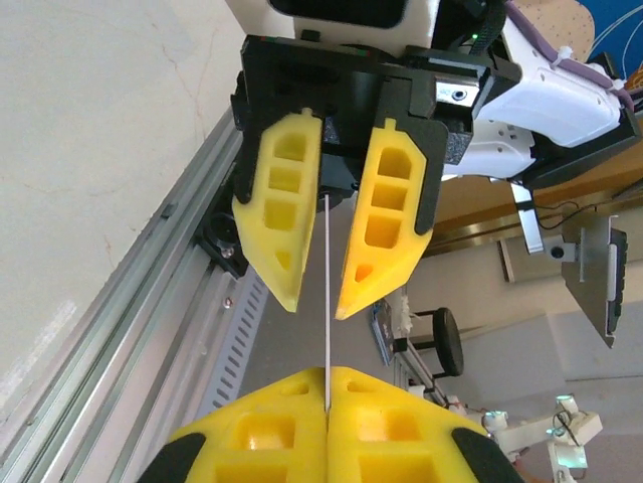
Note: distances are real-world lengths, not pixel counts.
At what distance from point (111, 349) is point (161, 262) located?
0.083 metres

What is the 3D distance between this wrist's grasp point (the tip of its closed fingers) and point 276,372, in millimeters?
360

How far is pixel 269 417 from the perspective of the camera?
0.234 feet

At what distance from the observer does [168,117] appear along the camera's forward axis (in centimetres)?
38.1

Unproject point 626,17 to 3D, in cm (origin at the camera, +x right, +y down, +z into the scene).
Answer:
(41.5, -30.4, 53.6)

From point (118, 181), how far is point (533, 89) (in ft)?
1.061

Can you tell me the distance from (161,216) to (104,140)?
0.075 meters

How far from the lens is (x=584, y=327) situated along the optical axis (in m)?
2.432

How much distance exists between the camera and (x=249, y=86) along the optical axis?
147mm

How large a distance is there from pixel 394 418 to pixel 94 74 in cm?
35.8

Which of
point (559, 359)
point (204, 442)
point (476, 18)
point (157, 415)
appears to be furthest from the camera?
point (559, 359)

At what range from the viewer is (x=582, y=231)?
73.9 centimetres

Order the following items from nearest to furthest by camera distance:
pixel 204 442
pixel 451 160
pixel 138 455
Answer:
pixel 204 442
pixel 451 160
pixel 138 455

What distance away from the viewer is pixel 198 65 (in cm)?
44.5

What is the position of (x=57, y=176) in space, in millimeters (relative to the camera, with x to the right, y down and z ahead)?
(-183, -44, 270)

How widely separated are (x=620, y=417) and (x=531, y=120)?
2713 mm

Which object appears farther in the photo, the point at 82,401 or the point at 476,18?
the point at 82,401

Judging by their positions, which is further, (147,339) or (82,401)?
(147,339)

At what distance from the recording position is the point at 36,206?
25.3cm

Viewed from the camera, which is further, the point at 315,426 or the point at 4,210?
the point at 4,210

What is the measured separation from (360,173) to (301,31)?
0.063 metres

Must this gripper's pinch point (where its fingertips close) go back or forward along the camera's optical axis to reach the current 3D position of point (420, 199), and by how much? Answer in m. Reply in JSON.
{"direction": "forward", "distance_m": 0.034}

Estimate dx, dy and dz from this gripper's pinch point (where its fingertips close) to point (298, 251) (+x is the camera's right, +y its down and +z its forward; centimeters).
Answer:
(-0.9, -3.2, 3.1)

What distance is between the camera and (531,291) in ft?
8.547

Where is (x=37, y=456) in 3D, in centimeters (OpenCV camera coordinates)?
(-16.0, 12.1, 22.0)

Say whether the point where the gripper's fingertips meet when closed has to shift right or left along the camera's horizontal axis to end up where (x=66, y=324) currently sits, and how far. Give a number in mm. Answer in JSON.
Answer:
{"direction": "left", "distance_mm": 166}

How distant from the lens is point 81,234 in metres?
0.276
